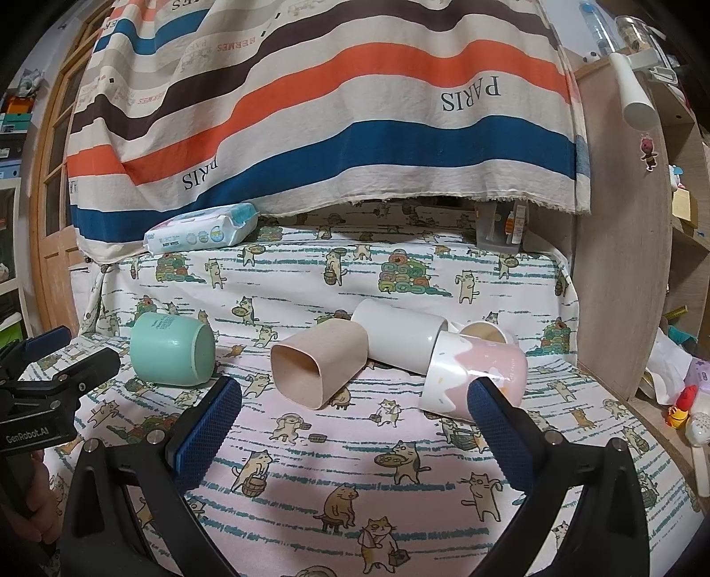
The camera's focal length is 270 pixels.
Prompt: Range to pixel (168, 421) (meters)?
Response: 0.215 m

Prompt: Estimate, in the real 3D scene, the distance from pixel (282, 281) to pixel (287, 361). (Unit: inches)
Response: 5.7 in

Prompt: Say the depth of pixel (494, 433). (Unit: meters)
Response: 0.079 m

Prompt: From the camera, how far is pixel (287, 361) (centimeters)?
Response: 30.0 cm

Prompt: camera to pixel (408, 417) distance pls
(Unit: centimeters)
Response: 25.7 cm

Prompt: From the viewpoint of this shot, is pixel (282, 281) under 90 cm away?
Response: yes

